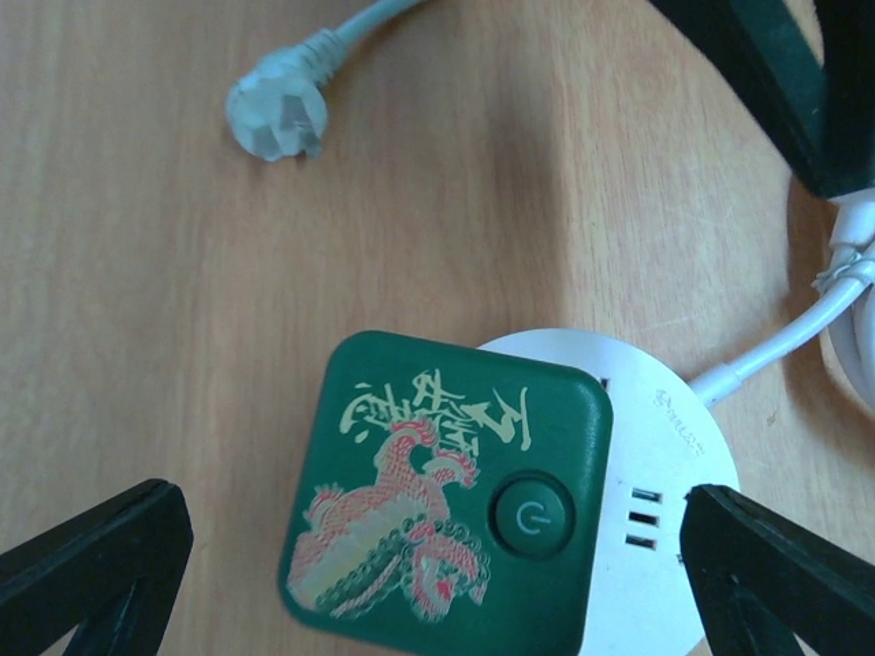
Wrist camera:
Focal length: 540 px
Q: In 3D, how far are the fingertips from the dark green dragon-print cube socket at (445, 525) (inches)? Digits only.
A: 0.1
